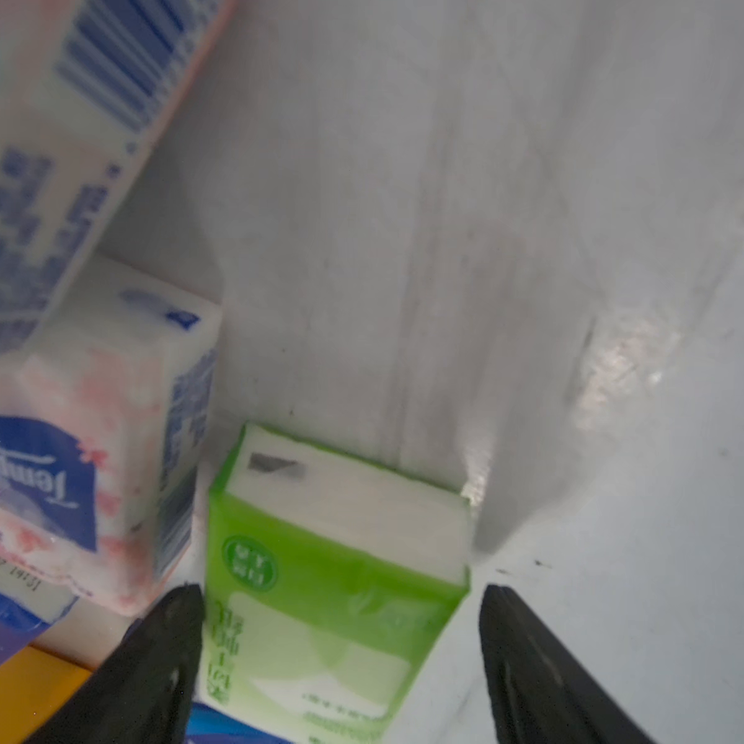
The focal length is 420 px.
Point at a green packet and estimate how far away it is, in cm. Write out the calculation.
Location: (339, 540)
Edge pixels: (208, 558), (435, 639)
Size in the image = sqrt((435 - 208)^2 + (639 - 558)^2) = 241 px
Real size ≈ 4.6 cm
Distance from the camera = focal length * real size / size in the image = 420 * 4.6 / 241 = 8.0 cm
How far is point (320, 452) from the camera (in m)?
0.09
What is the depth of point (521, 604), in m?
0.09
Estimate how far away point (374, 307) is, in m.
0.08
